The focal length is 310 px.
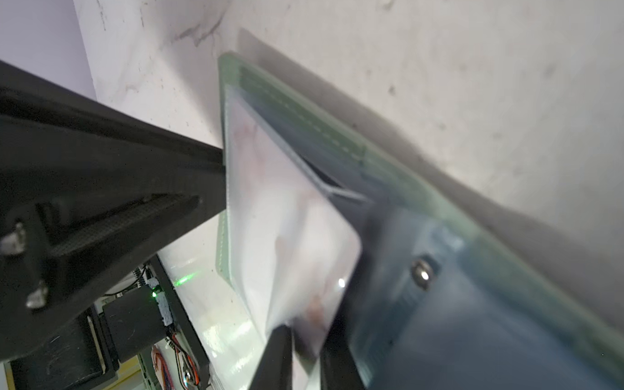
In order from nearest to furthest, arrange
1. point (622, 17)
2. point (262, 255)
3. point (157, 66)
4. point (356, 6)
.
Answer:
point (622, 17), point (356, 6), point (262, 255), point (157, 66)

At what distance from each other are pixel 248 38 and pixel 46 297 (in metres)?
0.091

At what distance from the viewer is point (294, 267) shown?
9.4 centimetres

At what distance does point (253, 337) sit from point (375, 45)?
161 millimetres

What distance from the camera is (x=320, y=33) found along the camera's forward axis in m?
0.068

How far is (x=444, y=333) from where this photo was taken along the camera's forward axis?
64 mm

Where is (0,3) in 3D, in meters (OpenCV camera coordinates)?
(-0.368, -0.211, 0.330)

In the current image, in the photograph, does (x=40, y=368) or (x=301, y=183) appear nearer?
(x=301, y=183)

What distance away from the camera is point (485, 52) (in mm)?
46

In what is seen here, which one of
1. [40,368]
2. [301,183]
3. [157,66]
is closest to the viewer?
[301,183]

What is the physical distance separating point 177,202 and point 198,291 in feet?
0.536

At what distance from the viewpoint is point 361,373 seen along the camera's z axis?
8.6cm

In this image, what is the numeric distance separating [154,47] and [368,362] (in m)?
0.173

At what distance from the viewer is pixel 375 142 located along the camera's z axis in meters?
0.067

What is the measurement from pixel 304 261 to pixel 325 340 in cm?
2.0

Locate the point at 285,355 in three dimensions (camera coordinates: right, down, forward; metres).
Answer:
(-0.007, 0.038, 0.083)

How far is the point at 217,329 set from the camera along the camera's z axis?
0.237 meters

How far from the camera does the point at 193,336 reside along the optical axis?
1.052 feet

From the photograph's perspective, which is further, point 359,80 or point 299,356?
point 299,356

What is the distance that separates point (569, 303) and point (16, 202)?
11.0cm

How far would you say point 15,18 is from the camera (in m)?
0.341

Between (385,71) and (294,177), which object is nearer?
(385,71)

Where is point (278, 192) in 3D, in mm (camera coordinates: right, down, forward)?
(-10, -1, 91)
